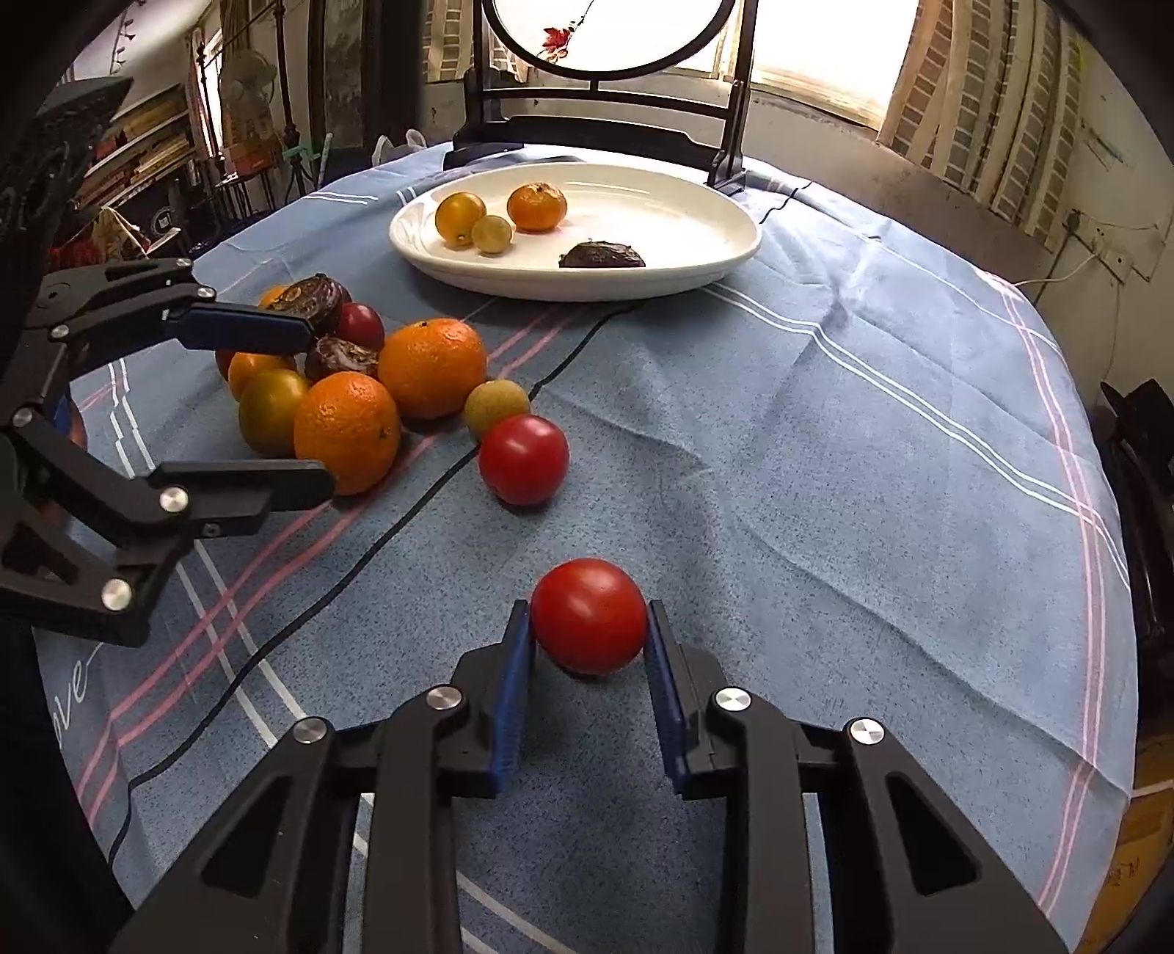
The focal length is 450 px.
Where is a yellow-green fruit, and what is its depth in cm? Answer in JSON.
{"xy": [499, 398], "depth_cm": 15.8}
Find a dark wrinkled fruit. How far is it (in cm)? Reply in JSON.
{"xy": [588, 253], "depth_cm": 21.1}
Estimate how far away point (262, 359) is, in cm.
16.1
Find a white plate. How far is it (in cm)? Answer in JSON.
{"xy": [690, 233], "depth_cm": 29.3}
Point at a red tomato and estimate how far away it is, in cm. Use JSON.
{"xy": [588, 614], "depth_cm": 10.6}
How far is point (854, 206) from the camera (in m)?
0.450
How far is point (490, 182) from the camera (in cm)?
31.7
